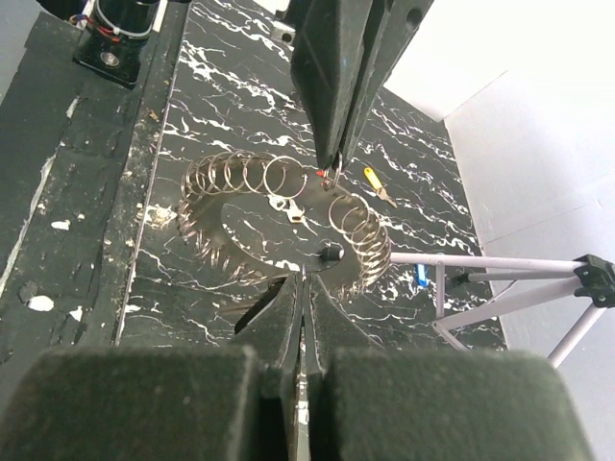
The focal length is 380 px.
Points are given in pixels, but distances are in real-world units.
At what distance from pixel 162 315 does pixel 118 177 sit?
16.1 cm

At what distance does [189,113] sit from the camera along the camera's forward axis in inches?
19.75

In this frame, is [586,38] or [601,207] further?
[586,38]

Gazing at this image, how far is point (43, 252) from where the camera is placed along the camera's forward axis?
0.336 meters

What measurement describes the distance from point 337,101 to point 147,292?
11.27 inches

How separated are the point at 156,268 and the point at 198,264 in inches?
1.83

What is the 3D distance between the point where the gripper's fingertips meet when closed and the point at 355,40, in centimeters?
11.6

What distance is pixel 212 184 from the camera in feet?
0.468

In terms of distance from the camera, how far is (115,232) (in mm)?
383

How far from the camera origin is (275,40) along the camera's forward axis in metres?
0.699

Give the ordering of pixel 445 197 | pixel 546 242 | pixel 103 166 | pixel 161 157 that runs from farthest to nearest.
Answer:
pixel 445 197
pixel 546 242
pixel 161 157
pixel 103 166

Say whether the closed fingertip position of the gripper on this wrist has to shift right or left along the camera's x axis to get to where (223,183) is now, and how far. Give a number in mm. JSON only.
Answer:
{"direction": "left", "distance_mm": 31}

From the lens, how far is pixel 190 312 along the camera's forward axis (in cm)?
39.1

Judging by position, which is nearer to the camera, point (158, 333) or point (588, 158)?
point (158, 333)

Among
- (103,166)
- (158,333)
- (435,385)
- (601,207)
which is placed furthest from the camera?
(601,207)

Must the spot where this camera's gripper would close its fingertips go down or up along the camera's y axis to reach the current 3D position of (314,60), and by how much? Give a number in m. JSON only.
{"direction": "up", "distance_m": 0.113}

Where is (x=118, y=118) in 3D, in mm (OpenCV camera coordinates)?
(-223, -136, 440)

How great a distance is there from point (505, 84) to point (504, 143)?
6.38 inches

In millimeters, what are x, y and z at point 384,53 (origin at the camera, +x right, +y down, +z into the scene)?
(37, -87, 181)

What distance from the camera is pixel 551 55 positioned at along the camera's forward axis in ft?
2.743

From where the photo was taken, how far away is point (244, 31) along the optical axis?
653mm

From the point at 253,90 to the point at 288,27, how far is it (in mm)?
398

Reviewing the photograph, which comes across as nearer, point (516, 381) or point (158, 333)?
point (516, 381)

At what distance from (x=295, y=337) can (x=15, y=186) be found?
0.373 meters

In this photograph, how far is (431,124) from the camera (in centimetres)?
97.4

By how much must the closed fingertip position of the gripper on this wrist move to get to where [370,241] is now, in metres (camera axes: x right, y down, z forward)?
(0.027, -0.017, 0.002)

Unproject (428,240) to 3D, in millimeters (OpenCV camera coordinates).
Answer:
(232, 12, 728)
